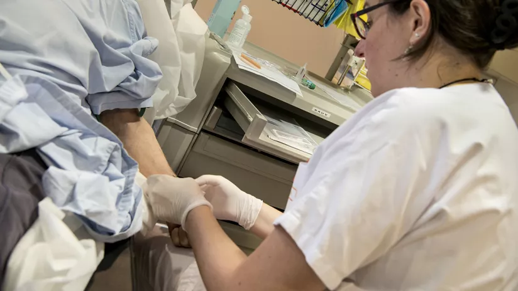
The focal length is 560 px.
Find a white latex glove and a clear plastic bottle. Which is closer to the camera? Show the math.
White latex glove: pixel (230, 201), depth ≈ 140.8 cm
Clear plastic bottle: pixel (241, 29), depth ≈ 183.9 cm
Comparison: 140.8 < 183.9
Answer: white latex glove
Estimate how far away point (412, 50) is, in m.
1.052
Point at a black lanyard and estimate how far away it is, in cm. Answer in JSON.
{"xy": [464, 80], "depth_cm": 103.1}
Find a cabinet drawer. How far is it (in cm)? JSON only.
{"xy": [241, 168], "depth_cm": 170.4}
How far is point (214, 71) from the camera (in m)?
1.586
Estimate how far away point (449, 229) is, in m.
0.960
